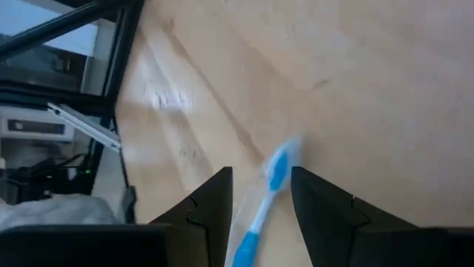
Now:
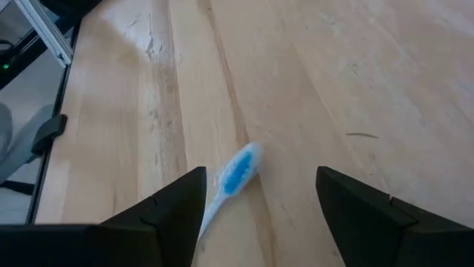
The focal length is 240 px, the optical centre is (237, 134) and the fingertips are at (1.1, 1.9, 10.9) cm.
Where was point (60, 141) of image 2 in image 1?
[137, 206]
